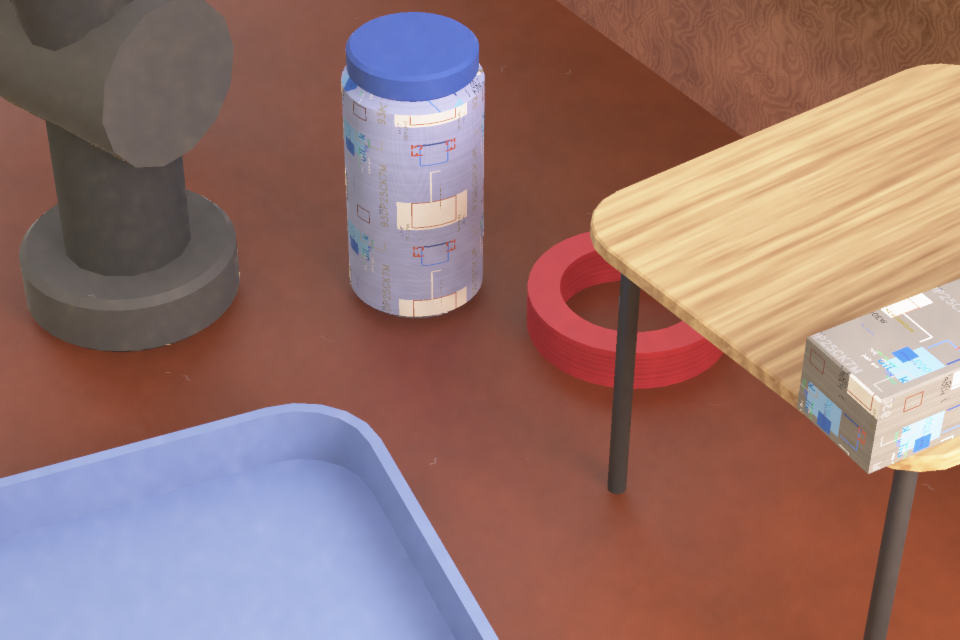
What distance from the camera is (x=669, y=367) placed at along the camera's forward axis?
1021 millimetres

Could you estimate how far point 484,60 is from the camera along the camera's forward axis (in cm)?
128.6

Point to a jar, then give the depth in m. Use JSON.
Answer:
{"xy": [414, 163], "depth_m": 1.002}

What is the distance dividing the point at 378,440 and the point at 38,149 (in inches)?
14.78

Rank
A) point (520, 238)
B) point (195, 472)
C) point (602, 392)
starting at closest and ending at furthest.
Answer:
1. point (195, 472)
2. point (602, 392)
3. point (520, 238)

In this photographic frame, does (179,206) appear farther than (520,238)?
No

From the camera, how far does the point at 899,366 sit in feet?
2.39

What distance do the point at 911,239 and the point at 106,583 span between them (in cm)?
39.5

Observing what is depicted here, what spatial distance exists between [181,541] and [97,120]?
0.21 meters

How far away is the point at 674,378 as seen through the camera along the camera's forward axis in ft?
3.37

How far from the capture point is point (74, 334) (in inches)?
40.97

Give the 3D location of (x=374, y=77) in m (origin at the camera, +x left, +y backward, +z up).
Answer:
(0.052, -0.980, 0.120)

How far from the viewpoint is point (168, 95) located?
975 millimetres

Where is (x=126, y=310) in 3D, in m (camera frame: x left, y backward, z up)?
(0.184, -1.025, 0.005)

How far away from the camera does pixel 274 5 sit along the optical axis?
134.1 cm

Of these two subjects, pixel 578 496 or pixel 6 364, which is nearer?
pixel 578 496

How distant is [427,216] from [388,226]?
0.072ft

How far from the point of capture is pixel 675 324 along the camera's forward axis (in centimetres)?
103.0
